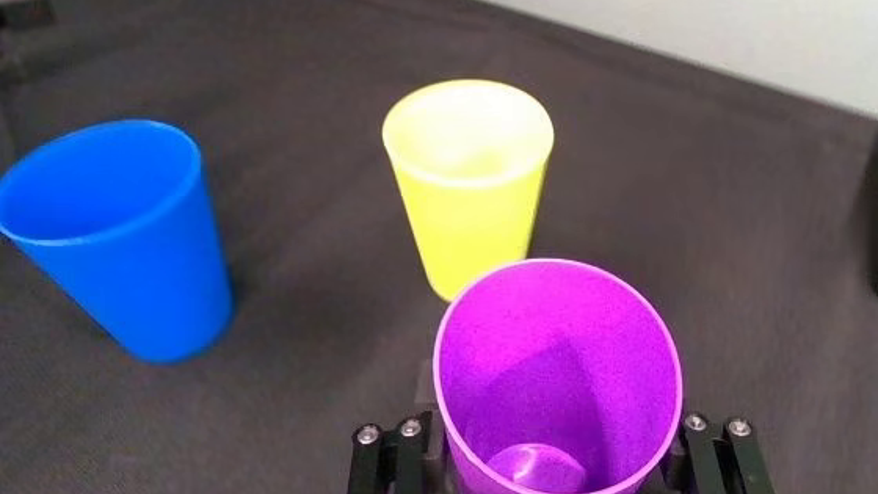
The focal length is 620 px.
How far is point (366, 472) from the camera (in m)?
0.143
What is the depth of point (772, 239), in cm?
30.5
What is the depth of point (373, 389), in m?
0.243
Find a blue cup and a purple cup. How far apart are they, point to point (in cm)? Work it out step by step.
Blue cup: pixel (112, 236), depth ≈ 19.2 cm
Purple cup: pixel (558, 375), depth ≈ 18.1 cm
Difference across the image ≈ 14.5 cm
Depth difference = 19.2 - 18.1 = 1.1 cm
Distance = sqrt(difference across the image^2 + depth difference^2) = sqrt(14.5^2 + 1.1^2) = 14.5 cm
